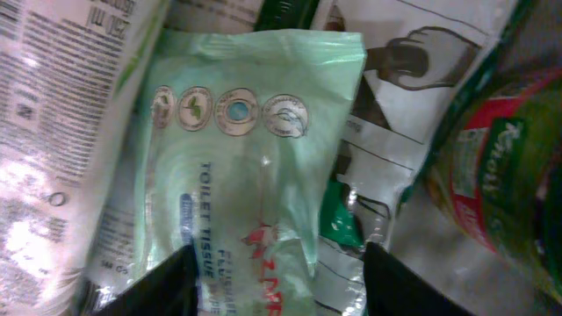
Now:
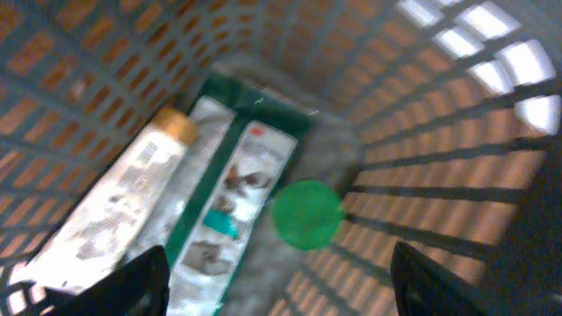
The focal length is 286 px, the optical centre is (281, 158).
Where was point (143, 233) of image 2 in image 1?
[110, 238]
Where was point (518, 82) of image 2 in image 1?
out of view
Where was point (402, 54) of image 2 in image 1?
out of view
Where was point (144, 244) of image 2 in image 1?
[119, 262]
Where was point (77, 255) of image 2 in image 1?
out of view
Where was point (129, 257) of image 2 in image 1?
[94, 292]
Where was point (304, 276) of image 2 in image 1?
out of view
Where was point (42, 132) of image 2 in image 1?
out of view
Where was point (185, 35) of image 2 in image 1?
out of view
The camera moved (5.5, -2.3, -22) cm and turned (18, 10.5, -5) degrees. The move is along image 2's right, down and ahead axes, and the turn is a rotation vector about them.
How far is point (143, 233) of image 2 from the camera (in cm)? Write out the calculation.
Same point in image 1: (110, 238)
Lens distortion: small
With the camera's turn undone = (110, 238) rotated by (-18, -10.5, 5) degrees = (-23, 348)
Parallax in x = -23 - 143 = -166 px
Pixels from centre = -23 - 281 = -304 px
Depth = (focal length * move right - pixels from centre * move ahead) / parallax = (286 * 5.5 - (-304) * (-22)) / (-166) = (1573 - 6688) / (-166) = -5115 / (-166) = 30.8 cm
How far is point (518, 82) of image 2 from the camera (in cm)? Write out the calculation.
Same point in image 1: out of view, so can't triangulate
Depth ~ 17.3 cm
